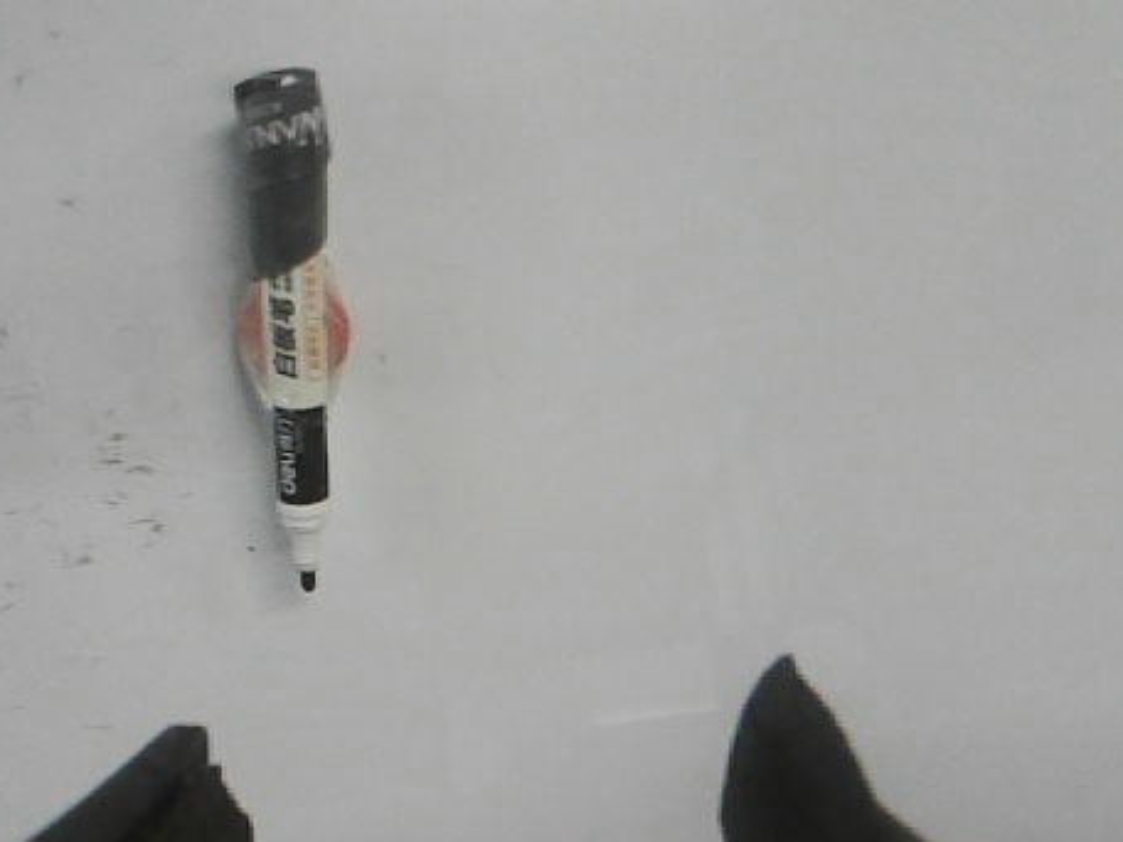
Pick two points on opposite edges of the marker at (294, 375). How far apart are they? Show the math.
Physical size ≈ 13.9 cm
Edge pixels: (286, 70), (301, 589)
Size in pixels = √((301 − 286)² + (589 − 70)²) = 519 px
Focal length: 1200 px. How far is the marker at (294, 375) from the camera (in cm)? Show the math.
Depth = focal length × physical size ÷ size in pixels = 1200 × 13.9 ÷ 519 = 32.1 cm
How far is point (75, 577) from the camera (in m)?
0.354
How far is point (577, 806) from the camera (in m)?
0.414
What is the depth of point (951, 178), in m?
0.340
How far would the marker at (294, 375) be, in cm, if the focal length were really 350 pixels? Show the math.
Depth = focal length × physical size ÷ size in pixels = 350 × 13.9 ÷ 519 = 9.4 cm
